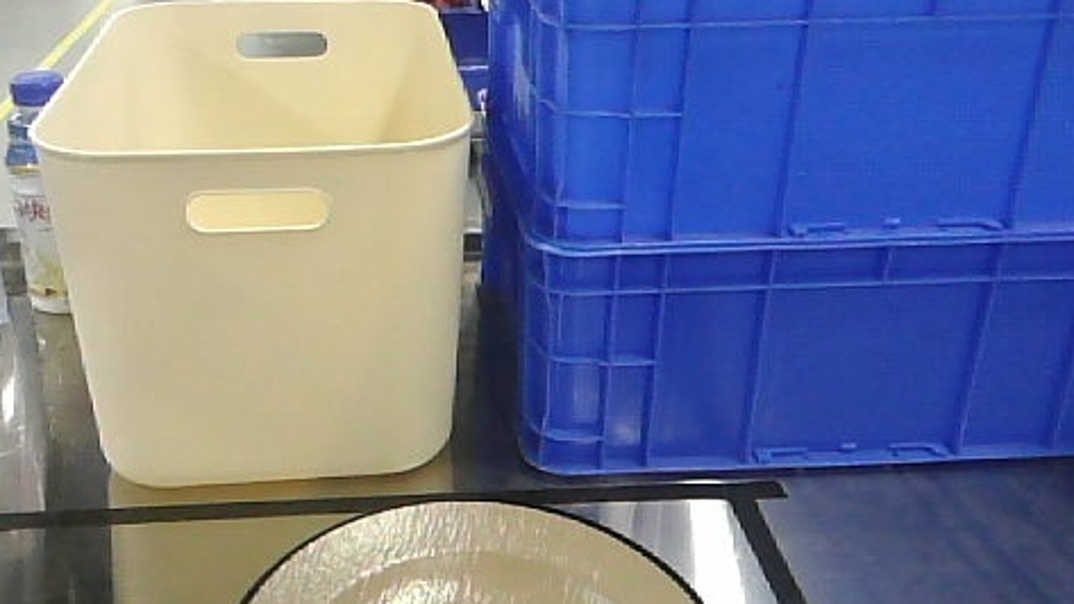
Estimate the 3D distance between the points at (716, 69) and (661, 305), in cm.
14.4
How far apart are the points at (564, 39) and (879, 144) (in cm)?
19.8
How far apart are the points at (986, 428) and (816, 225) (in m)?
0.202
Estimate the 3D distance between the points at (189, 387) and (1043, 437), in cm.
55.0
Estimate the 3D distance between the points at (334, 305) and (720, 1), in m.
0.274
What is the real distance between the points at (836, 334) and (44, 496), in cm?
51.2
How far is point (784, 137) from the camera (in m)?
0.632
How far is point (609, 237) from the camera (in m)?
0.648
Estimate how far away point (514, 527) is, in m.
0.572
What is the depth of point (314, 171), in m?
0.608
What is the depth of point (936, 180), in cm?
65.8
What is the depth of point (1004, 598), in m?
0.619
